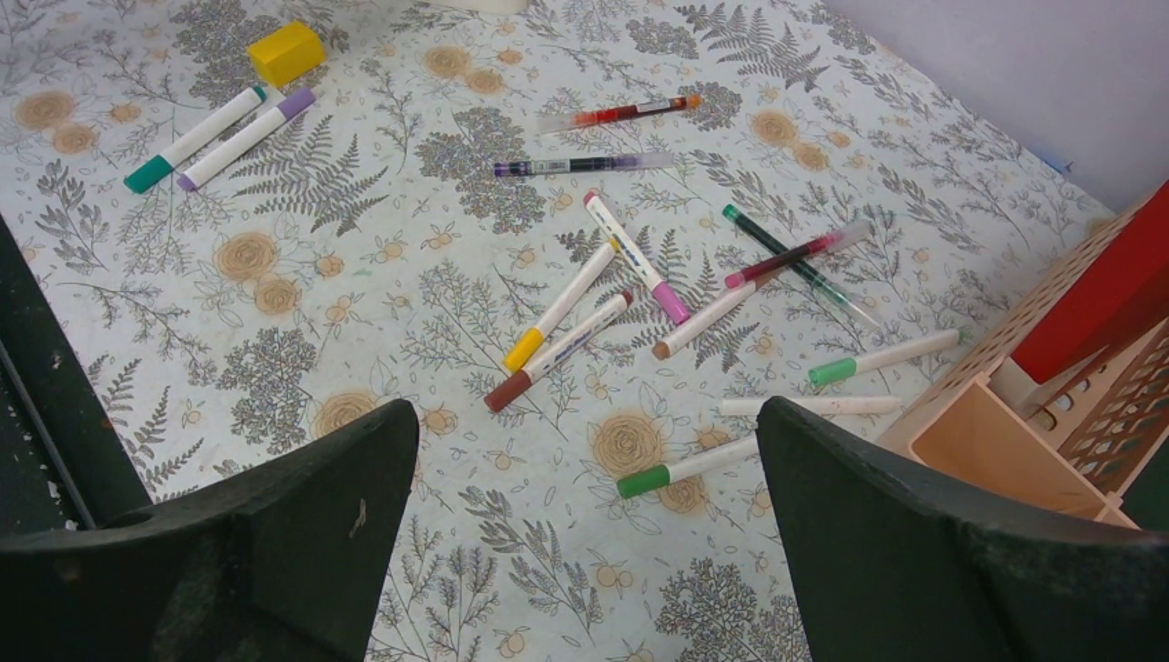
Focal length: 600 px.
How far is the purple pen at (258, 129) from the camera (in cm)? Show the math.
True size ≈ 12.3 cm
Edge pixels: (181, 187), (310, 91)
Apparent size = √((310 − 181)² + (187 − 91)²) = 161 px
Distance from the camera = focal length × true size ÷ apparent size = 600 × 12.3 ÷ 161 = 45.8 cm
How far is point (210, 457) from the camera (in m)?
0.346
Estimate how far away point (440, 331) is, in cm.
39.6
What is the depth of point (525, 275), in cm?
42.3
